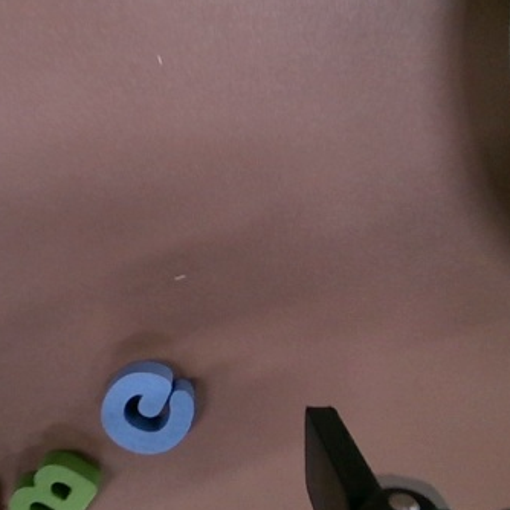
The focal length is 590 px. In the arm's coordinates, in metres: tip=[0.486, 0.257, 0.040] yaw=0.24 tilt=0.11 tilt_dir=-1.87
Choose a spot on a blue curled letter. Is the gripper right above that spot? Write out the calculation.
Blue curled letter: at (147, 408)
Where the gripper would land: (144, 348)
Offset right in the image ~ 0.002 m
Offset up in the image ~ -0.019 m
Image right, in the arm's axes = (cos(yaw), sin(yaw)) = (cos(0.24), sin(0.24)) = (0.971, 0.238)
Image up, in the arm's axes = (-sin(yaw), cos(yaw)) = (-0.238, 0.971)
Move = offset right * image right + offset up * image up = 0.002 * (0.971, 0.238) + (-0.019) * (-0.238, 0.971) = (0.006, -0.018) m
Goal = tip + move = (0.486, 0.257) + (0.006, -0.018) = (0.492, 0.239) m
Distance to move = sqrt(0.006**2 + (-0.018)**2) = 0.019 m
Lined up (within 0.02 m)? 0.019 < 0.02, so yes
